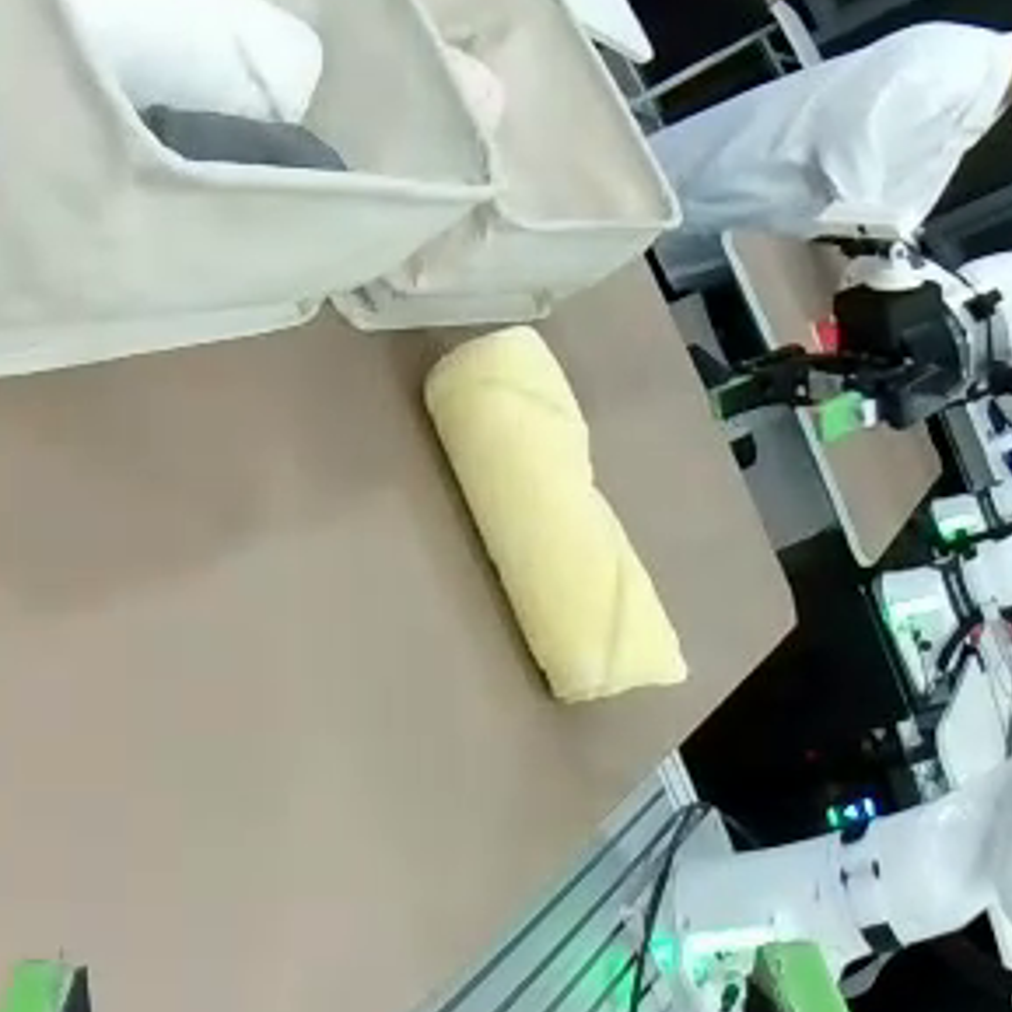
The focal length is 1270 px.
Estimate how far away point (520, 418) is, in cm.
68.8
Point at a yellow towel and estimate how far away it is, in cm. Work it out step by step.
Location: (513, 428)
Opposite edges: (473, 340), (623, 691)
Apparent span = sqrt((623 - 473)^2 + (691 - 340)^2) = 382 px
Physical span ≈ 21.2 cm
Distance from the camera = focal length * physical span / apparent span = 1270 * 21.2 / 382 = 70.5 cm
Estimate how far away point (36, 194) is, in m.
0.388
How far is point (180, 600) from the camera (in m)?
0.516
